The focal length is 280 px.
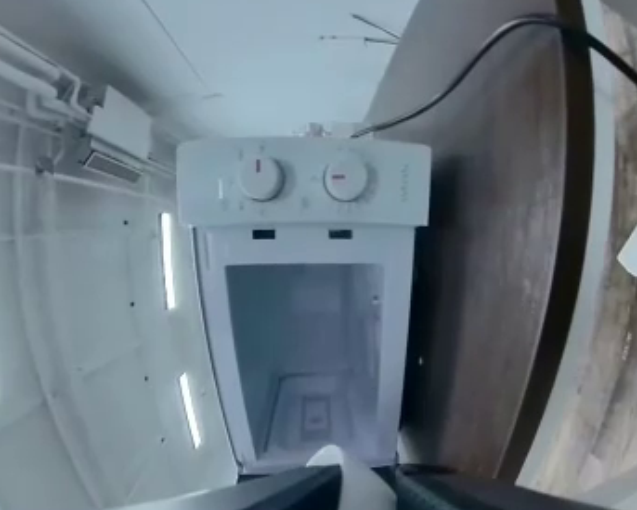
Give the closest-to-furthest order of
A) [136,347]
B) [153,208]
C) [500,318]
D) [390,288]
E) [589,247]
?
1. [589,247]
2. [500,318]
3. [390,288]
4. [136,347]
5. [153,208]

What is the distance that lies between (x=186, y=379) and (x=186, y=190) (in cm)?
470.5

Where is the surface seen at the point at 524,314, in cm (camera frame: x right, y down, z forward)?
(12.2, 3.0, 13.7)

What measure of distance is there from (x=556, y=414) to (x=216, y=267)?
1.104ft

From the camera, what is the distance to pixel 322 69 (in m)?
2.577

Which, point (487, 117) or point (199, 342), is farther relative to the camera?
point (199, 342)

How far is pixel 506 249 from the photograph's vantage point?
6.34 inches

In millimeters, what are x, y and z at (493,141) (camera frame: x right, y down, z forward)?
(119, -87, 177)

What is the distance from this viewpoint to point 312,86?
2.888m

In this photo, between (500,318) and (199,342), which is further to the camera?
(199,342)

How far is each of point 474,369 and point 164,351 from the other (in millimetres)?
4522

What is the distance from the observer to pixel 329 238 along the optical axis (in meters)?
0.300

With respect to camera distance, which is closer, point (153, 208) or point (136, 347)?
point (136, 347)

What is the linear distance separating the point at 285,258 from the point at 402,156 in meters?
0.154

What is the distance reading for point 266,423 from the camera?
41.3 cm

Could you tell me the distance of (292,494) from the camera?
6.4 centimetres

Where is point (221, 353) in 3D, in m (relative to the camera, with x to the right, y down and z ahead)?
(-0.116, 0.111, 0.314)

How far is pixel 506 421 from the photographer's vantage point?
0.136 metres

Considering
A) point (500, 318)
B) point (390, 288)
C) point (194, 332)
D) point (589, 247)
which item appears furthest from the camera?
point (194, 332)

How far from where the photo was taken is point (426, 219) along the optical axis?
10.40 inches

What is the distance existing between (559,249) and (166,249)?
385.5 centimetres

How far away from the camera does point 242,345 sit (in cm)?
33.9

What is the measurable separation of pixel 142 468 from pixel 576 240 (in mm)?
4497
